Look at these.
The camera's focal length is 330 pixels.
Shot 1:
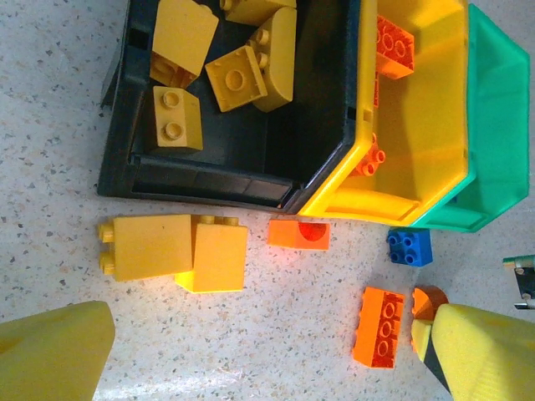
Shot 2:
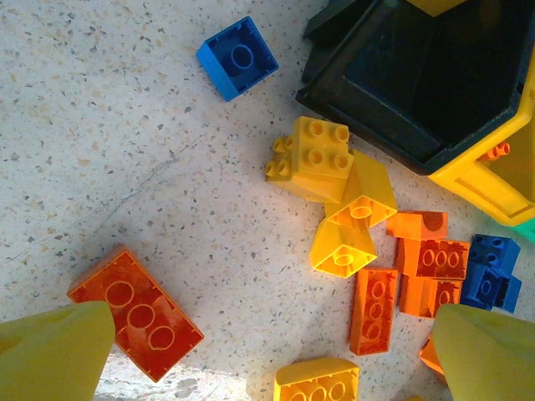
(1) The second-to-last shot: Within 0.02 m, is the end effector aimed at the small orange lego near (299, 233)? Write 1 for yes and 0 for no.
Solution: 0
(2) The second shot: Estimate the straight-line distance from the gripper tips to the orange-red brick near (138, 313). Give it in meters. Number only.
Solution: 0.095
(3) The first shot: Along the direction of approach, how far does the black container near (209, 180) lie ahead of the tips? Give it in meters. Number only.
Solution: 0.091
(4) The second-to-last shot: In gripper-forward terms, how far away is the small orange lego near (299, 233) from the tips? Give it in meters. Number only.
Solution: 0.115
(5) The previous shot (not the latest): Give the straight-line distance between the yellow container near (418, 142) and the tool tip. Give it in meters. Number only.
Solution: 0.230
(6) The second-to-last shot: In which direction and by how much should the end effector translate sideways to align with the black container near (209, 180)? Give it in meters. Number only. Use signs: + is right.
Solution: -0.034
